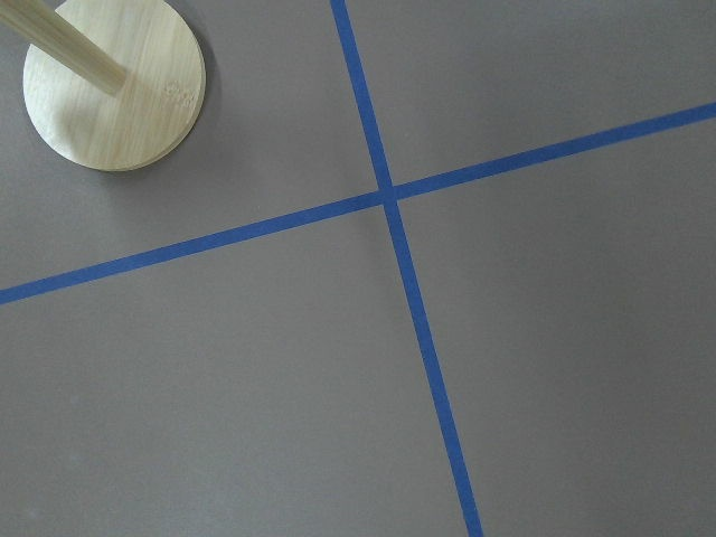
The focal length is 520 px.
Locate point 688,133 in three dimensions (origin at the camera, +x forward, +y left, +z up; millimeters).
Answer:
(353, -224, 94)

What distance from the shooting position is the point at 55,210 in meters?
0.371

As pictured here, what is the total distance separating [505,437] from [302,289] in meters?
0.173

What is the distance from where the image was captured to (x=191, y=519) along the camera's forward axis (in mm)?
366

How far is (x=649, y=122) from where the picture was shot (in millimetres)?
354

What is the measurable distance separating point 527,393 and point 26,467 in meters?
0.359

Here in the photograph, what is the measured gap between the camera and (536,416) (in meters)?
0.356

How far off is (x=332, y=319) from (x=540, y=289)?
0.144 metres

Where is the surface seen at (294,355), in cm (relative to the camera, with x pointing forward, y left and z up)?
(36.3, 4.4, -5.8)

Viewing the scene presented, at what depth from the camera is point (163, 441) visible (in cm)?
36.7

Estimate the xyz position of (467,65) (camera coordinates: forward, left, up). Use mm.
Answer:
(359, -75, 142)

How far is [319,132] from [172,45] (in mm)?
115

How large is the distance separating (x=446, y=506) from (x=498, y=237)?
188 mm

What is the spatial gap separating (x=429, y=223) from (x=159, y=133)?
195 millimetres

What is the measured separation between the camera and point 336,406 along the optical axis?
362 millimetres

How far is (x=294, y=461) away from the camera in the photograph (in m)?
0.363

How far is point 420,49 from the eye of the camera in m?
0.360

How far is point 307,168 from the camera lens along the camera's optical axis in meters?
0.363
